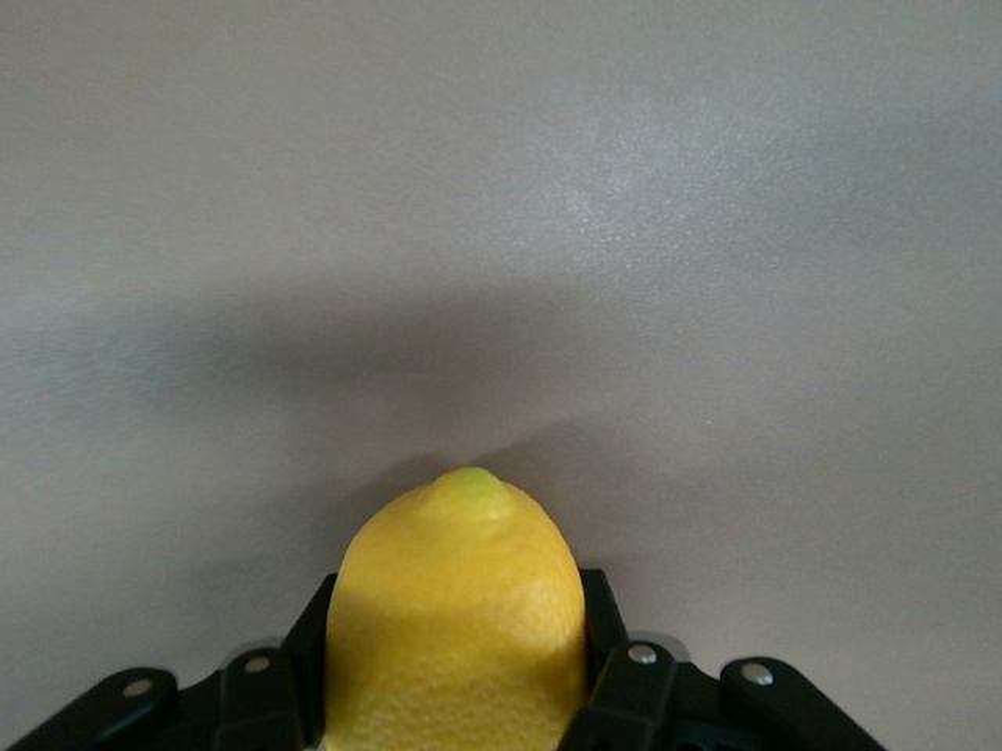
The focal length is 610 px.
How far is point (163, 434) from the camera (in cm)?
16.1
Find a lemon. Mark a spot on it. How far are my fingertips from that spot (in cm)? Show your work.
Where the fingertips would meet: pixel (465, 598), depth ≈ 16.4 cm
Lemon: pixel (457, 614), depth ≈ 11.5 cm
Forward = object depth - fingertip depth = 11.5 - 16.4 = -4.9 cm
Right of the fingertips ≈ 0.2 cm
Down from the fingertips ≈ -1.5 cm
Total distance = √(forward² + right² + down²) = √((-4.9)² + 0.2² + (-1.5)²) = 5.1 cm
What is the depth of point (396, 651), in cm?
11.4
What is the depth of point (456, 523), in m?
0.129
